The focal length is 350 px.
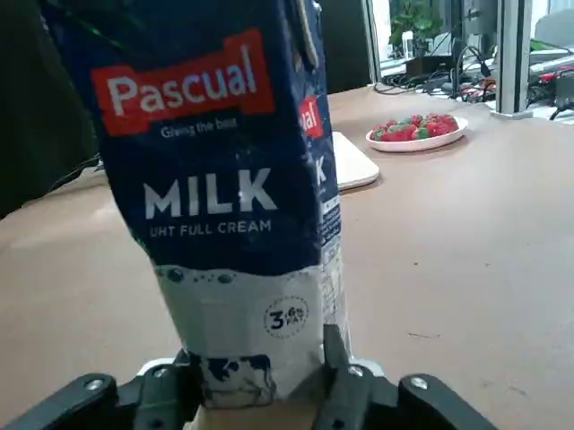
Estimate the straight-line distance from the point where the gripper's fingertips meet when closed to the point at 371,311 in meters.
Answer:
0.133

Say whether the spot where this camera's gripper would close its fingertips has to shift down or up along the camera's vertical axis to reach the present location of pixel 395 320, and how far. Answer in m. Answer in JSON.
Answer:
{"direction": "down", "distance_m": 0.021}

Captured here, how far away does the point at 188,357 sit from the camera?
11.4 cm

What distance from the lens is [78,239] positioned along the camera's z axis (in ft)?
1.836

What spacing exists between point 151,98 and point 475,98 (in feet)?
3.253

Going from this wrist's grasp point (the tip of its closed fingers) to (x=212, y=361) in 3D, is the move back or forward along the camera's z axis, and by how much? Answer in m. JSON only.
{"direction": "back", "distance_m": 0.052}

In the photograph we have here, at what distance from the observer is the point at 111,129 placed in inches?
3.29

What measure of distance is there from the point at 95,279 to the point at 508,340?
42.3 centimetres

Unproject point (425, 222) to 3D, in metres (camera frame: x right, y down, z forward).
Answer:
(0.147, 0.007, 0.370)

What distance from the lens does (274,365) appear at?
0.338 ft

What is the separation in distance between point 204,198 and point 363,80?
1764 mm

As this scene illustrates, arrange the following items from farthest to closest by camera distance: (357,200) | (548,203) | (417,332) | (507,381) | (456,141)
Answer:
1. (456,141)
2. (357,200)
3. (548,203)
4. (417,332)
5. (507,381)

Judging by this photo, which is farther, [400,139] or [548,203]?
[400,139]

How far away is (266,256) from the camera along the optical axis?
90 millimetres

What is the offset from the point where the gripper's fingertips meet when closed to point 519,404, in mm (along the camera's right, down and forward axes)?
(128, 43, 22)

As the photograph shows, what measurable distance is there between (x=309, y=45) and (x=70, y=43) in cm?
5.4

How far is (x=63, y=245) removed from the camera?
549 millimetres

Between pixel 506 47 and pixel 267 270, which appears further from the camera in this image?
pixel 506 47

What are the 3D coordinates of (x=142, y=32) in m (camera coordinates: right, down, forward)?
(-0.031, -0.040, 0.074)

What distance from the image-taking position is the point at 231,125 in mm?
81

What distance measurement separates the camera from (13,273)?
1.605 feet

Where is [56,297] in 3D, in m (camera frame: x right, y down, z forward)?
(-0.266, 0.093, 0.395)

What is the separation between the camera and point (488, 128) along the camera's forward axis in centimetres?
63.1

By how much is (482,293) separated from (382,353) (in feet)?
0.308

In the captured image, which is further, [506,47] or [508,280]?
[506,47]

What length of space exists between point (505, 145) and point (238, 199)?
0.576 metres

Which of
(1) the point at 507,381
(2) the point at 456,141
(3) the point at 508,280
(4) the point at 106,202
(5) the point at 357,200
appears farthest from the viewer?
(4) the point at 106,202
